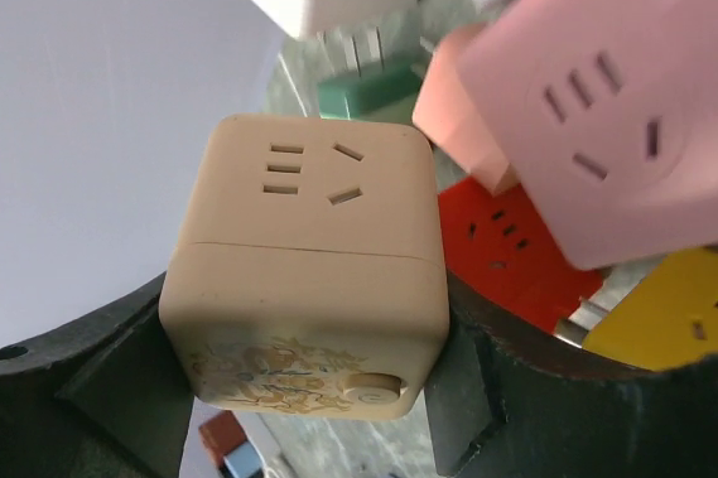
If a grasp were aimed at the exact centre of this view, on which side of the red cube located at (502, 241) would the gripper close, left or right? left
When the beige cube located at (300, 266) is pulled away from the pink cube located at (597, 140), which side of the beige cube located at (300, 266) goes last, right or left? right
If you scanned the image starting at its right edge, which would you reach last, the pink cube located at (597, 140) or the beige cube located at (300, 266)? the beige cube
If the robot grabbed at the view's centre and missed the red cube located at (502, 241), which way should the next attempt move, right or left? right
